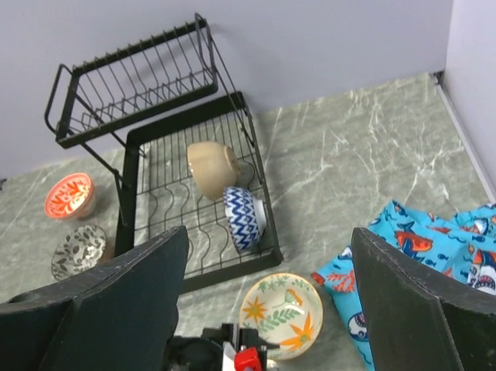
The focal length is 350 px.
> Give me the fingertip distance to the blue lattice bowl seen at (244, 210).
399 mm.
